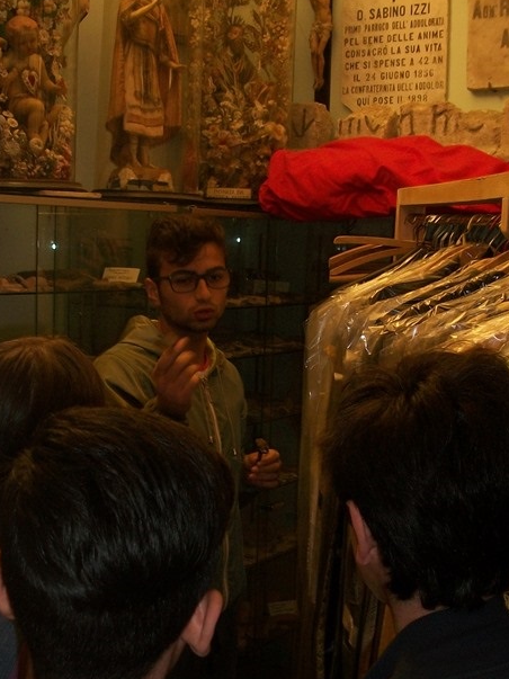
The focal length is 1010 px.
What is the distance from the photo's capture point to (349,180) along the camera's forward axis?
10.6ft

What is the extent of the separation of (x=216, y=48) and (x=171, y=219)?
3.35ft

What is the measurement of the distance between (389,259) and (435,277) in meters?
0.48

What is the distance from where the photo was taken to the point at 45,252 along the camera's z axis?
9.19 feet

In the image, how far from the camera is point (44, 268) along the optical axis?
280cm

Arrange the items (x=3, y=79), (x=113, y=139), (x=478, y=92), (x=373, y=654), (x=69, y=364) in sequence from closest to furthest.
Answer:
1. (x=69, y=364)
2. (x=373, y=654)
3. (x=3, y=79)
4. (x=113, y=139)
5. (x=478, y=92)

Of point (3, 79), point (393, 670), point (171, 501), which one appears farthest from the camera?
point (3, 79)

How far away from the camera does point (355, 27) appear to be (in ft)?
13.8

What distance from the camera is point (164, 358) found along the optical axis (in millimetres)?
2326

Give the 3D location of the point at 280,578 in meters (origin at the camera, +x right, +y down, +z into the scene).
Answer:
(0.09, 0.85, 3.55)

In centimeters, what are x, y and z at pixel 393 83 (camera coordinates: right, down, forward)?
(55, -102, 413)

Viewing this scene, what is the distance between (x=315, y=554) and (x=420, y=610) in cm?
86

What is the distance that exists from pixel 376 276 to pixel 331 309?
0.91ft

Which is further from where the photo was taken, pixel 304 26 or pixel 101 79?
pixel 304 26

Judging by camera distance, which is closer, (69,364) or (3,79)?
(69,364)

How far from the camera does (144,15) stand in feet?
10.7

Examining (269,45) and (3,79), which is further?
(269,45)

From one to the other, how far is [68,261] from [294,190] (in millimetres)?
860

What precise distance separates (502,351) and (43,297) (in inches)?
64.5

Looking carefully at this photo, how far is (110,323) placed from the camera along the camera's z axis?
3.04 metres

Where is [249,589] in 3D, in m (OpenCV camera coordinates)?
(-0.02, 0.84, 3.35)

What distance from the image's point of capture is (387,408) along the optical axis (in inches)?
47.9

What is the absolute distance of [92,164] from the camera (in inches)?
138
